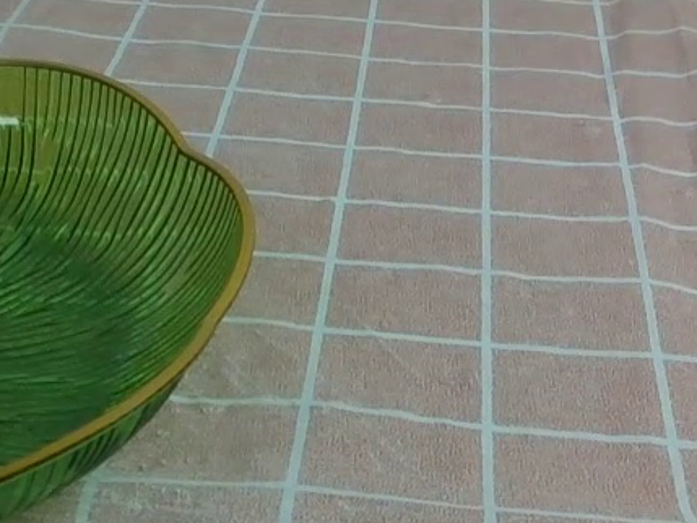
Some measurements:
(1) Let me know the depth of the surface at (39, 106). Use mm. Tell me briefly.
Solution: It's 452 millimetres away.
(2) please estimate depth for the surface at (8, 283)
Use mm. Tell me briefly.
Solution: 433 millimetres.
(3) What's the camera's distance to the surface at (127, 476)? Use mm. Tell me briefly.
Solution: Close to 363 millimetres.
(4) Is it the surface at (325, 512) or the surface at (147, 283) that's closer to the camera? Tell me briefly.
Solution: The surface at (325, 512) is closest.
